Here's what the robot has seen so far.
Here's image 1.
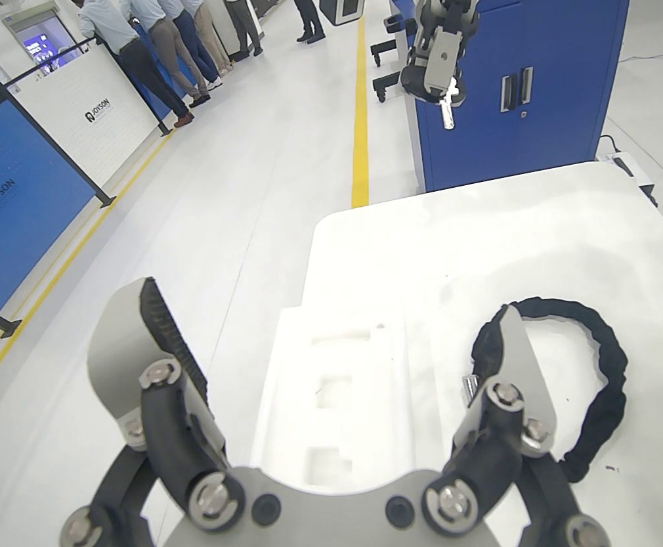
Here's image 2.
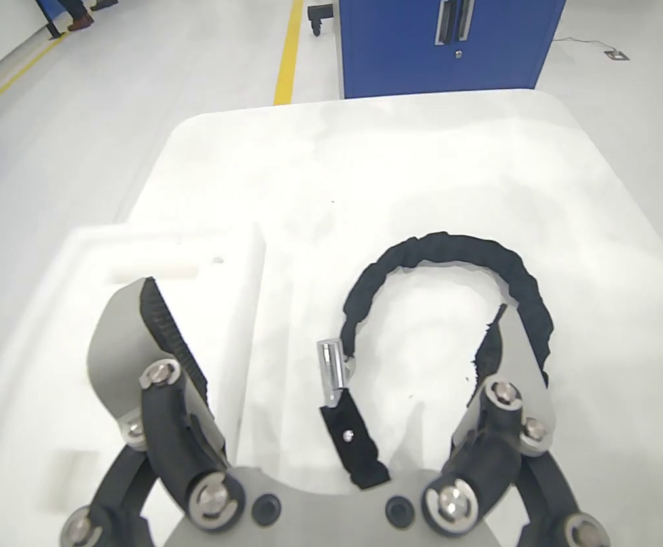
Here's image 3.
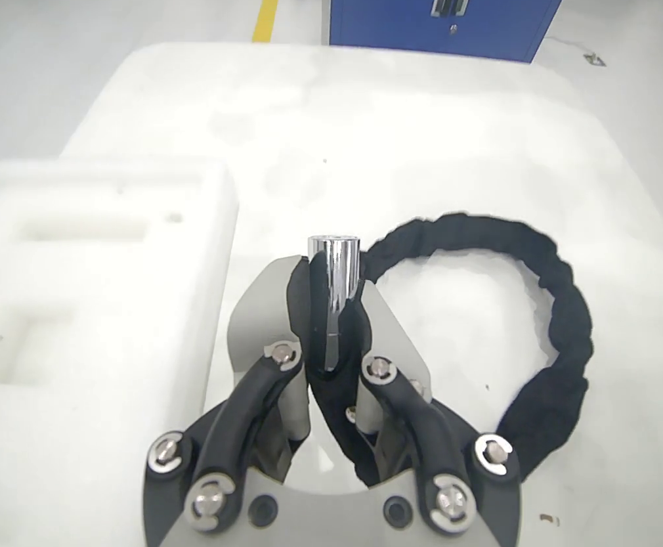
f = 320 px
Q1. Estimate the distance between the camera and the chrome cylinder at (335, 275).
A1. About 11.0 centimeters

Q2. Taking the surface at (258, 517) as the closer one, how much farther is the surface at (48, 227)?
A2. About 16.2 centimeters

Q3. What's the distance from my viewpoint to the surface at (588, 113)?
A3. About 38.1 centimeters

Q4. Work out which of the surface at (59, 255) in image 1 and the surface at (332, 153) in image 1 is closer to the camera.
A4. The surface at (332, 153) in image 1

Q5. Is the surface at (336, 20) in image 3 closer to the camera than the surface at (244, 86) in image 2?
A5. Yes

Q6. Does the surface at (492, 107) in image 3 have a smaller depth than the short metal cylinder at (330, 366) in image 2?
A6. No

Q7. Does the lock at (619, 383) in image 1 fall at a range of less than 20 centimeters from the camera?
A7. No

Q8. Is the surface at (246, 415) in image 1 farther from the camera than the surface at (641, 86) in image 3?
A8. No

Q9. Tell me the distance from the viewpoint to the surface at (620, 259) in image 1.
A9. About 43.4 centimeters

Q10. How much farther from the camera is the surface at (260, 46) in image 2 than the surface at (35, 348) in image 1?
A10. 32.5 centimeters

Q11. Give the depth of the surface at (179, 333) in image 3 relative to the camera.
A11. About 17.5 centimeters

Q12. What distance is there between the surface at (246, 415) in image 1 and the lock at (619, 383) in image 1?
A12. About 111.3 centimeters

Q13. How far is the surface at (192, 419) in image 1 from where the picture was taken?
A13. About 7.8 centimeters

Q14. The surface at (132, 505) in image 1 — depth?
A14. About 7.1 centimeters

